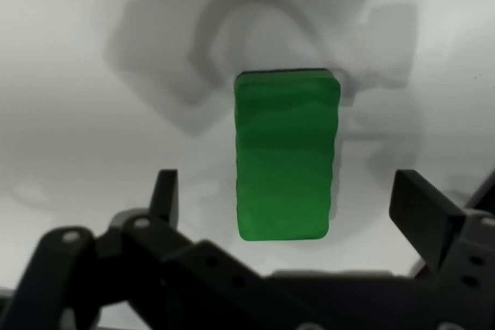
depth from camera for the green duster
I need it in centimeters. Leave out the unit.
22.1
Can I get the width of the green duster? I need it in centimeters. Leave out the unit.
5.6
